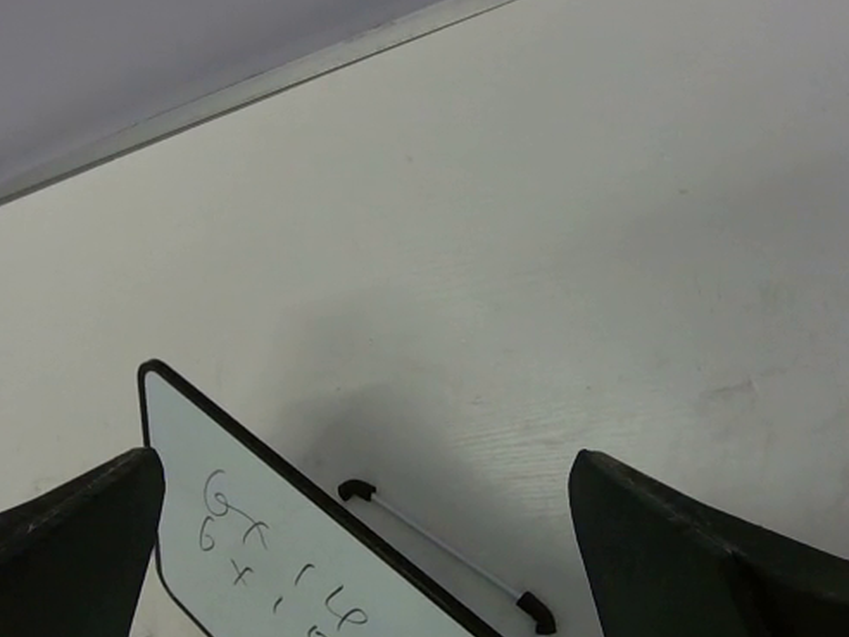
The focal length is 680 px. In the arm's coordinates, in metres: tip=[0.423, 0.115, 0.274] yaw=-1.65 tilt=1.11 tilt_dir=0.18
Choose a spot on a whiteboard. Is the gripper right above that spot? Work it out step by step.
Whiteboard: pixel (318, 630)
Going straight down, the gripper lands at: (579, 478)
Gap right in the picture ≈ -0.114 m
Gap up in the picture ≈ -0.077 m
Picture right, in the arm's axes = (cos(yaw), sin(yaw)) = (cos(-1.65), sin(-1.65)) = (-0.079, -0.997)
Picture up, in the arm's axes = (-sin(yaw), cos(yaw)) = (0.997, -0.079)
Move = gap right · picture right + gap up · picture up = -0.114 · (-0.079, -0.997) + (-0.077) · (0.997, -0.079) = (-0.068, 0.120) m
Target = tip + move = (0.423, 0.115) + (-0.068, 0.120) = (0.355, 0.235) m
Distance to move = √((-0.068)² + 0.120²) = 0.138 m
Lined up (within 0.02 m)? 0.138 ≥ 0.02, so no
